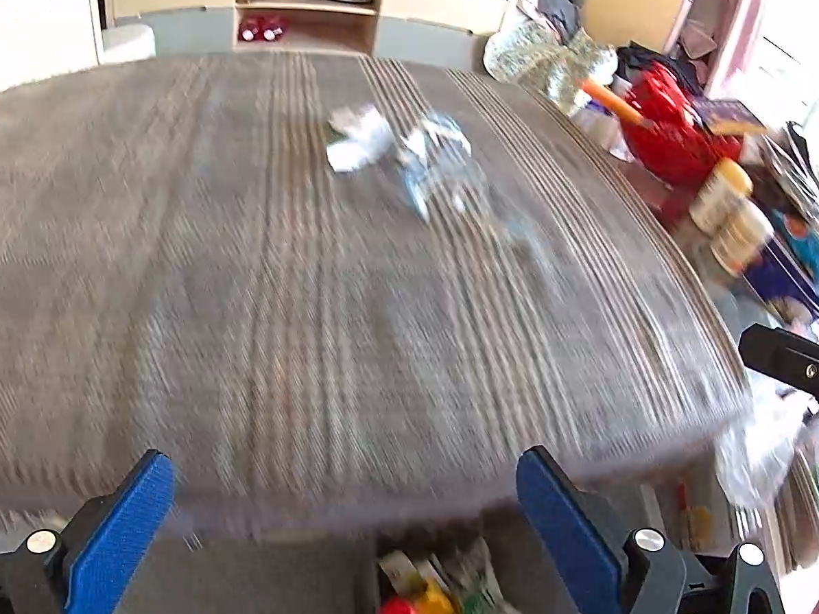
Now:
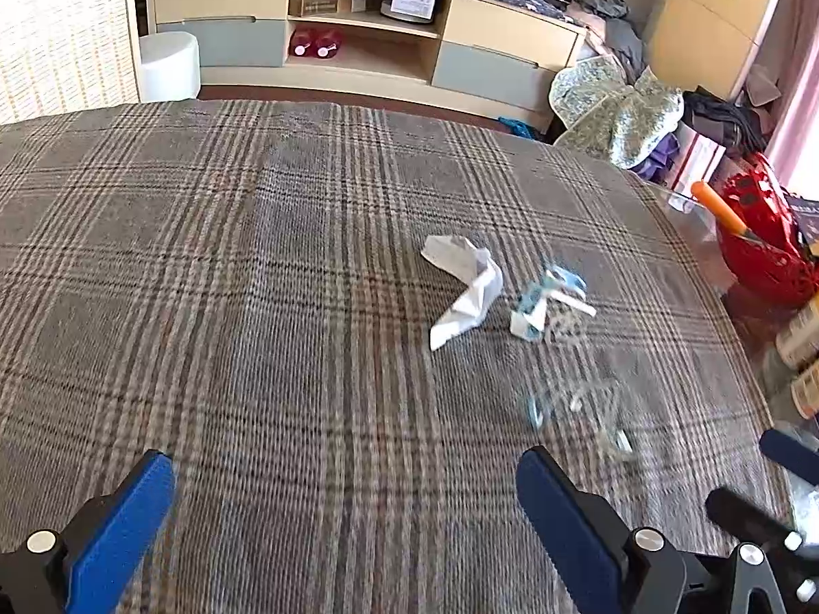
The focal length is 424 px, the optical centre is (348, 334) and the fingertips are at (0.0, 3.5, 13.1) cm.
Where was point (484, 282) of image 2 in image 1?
[374, 129]
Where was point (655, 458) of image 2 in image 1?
[545, 250]
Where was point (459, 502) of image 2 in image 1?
[357, 255]
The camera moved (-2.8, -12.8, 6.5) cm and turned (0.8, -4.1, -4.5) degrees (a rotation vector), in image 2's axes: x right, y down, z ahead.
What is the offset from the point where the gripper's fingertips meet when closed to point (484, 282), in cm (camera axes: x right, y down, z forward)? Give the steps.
In image 1: (374, 129)
Lens distortion: too large to triangulate
Depth ~ 23.2 cm
Right of the camera ~ 7.8 cm
Down from the camera ~ -3.0 cm
From the fingertips = (right, down, depth) - fingertips = (7.8, -3.0, 23.2) - (0.0, 3.5, 13.1) = (7.8, -6.5, 10.1) cm
Between the fingers? no
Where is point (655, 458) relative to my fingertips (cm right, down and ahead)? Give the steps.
In image 1: (545, 250)
Lens distortion: too large to triangulate
Depth ~ 21.5 cm
Right of the camera ~ 20.2 cm
Down from the camera ~ 8.2 cm
From the fingertips = (right, down, depth) - fingertips = (20.2, 8.2, 21.5) - (0.0, 3.5, 13.1) = (20.2, 4.7, 8.4) cm
Between the fingers? no
